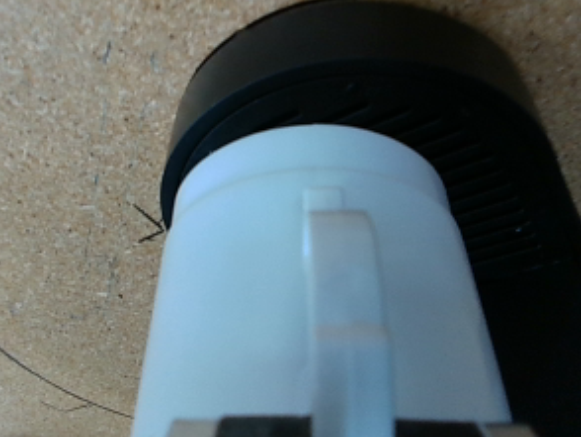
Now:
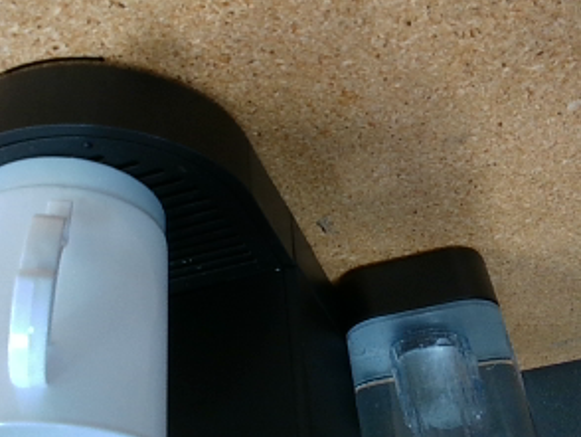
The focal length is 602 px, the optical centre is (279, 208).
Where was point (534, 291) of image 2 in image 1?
out of view
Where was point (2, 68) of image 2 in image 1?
[243, 23]
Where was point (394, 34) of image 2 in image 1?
out of view
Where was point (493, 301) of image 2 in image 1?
out of view
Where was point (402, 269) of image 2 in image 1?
out of view
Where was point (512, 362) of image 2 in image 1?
out of view
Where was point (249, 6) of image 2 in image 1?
out of view
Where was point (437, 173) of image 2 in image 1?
out of view
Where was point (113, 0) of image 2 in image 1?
out of view
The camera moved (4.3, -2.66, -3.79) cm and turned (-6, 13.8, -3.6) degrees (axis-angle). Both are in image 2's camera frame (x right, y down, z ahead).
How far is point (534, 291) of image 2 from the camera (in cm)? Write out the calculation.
Same point in image 1: out of view, so can't triangulate
Depth by eye ≈ 35.5 cm
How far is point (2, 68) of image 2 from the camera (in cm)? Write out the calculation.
Same point in image 1: (243, 23)
Lens distortion: small
Corrected for the turn = (243, 23) rotated by (6, -13.8, 3.6) degrees = (103, -66)
Disparity in y = -66 - 68 = -134 px
Pixels from centre = -66 - 208 = -274 px
Depth = (focal length * move down - pixels from centre * move ahead) / disparity = (602 * (-2.66) - (-274) * (-3.79)) / (-134) = (-1601.32 - 1038.46) / (-134) = -2639.78 / (-134) = 19.7 cm
